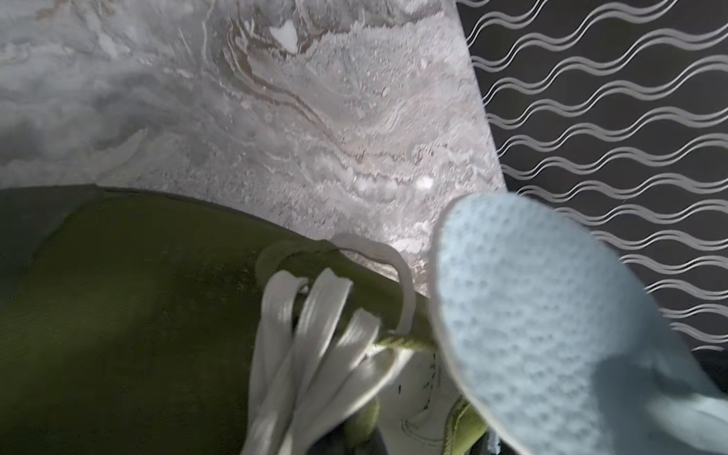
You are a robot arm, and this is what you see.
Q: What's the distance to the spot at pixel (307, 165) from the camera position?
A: About 21.6 centimeters.
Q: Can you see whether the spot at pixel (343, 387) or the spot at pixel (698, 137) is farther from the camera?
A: That's the spot at pixel (698, 137).
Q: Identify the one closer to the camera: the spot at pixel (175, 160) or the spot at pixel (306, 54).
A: That's the spot at pixel (175, 160).
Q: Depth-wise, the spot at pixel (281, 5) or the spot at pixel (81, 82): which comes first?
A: The spot at pixel (81, 82), it seems.
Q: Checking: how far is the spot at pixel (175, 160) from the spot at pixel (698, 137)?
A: About 56.8 centimeters.
